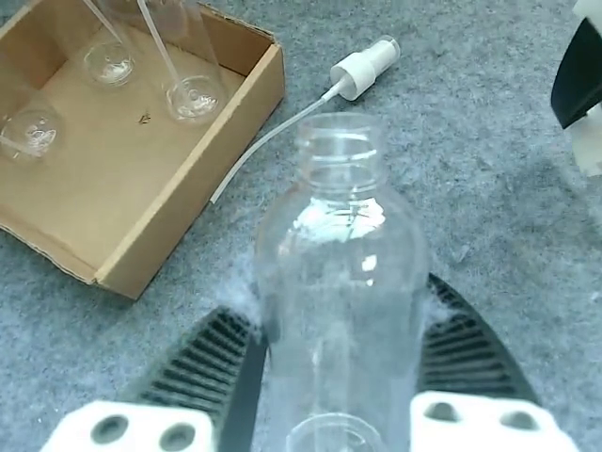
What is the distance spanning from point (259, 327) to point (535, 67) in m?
0.245

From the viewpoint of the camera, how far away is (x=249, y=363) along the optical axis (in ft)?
0.340

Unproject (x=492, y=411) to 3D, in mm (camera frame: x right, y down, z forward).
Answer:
(34, 33, 76)

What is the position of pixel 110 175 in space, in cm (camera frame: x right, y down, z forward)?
(-11.1, -3.0, 24.9)

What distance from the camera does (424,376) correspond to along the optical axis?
90mm

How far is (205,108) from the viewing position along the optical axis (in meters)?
0.260

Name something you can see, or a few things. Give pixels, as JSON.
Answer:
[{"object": "clear bottle", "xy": [340, 273]}]

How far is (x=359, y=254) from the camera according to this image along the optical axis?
10.7 centimetres

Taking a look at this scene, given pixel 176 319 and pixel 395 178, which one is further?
pixel 395 178

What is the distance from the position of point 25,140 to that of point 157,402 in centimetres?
23.5

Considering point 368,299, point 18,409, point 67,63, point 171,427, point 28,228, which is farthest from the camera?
point 67,63

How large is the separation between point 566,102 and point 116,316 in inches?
9.21

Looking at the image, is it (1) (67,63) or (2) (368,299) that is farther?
(1) (67,63)

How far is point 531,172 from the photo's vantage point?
234 millimetres

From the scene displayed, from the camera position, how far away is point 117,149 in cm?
25.5

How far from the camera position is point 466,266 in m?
0.218

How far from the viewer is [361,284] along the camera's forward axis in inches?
4.17

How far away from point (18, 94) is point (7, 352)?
0.153 metres
